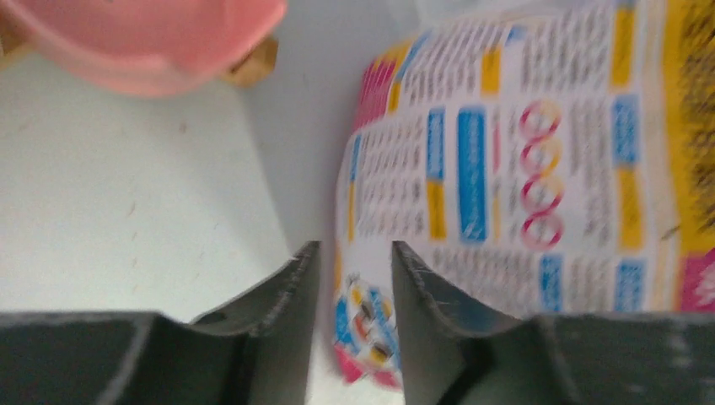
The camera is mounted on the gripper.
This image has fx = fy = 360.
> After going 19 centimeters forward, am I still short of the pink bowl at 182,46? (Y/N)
N
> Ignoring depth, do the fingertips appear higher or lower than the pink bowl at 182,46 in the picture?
lower
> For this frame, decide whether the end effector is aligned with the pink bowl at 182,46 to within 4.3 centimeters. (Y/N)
N
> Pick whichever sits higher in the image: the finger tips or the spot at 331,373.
the finger tips
